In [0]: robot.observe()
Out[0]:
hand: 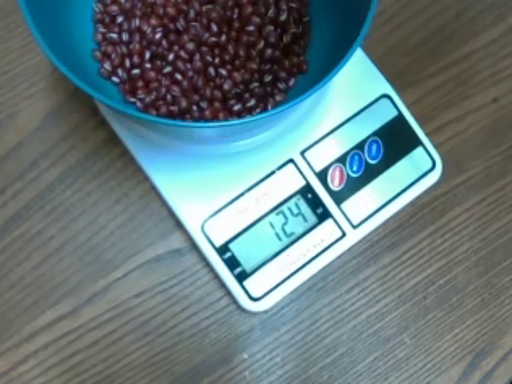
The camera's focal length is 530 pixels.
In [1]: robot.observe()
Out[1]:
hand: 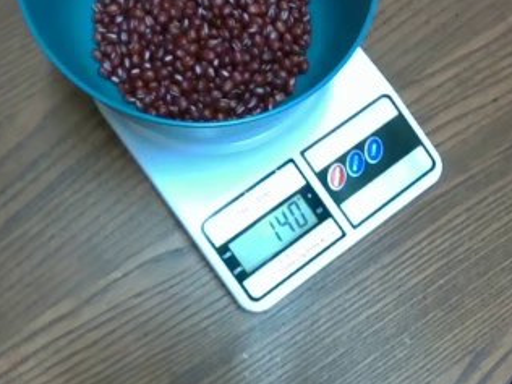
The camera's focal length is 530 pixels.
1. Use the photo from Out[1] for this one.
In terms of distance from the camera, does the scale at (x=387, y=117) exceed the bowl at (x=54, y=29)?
yes
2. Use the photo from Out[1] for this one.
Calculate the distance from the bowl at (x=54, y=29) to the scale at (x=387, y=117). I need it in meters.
0.191m
